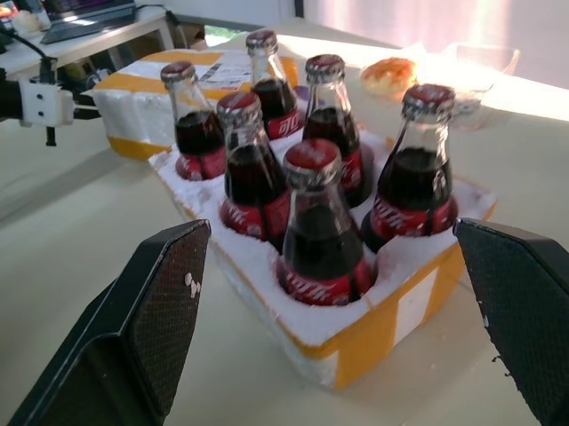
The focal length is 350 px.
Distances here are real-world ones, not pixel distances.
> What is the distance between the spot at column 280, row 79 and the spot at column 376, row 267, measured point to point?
20.6 centimetres
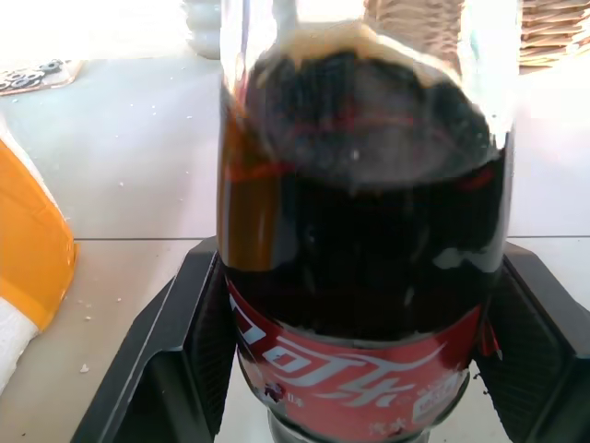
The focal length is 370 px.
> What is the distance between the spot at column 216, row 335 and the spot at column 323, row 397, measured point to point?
2.2 centimetres
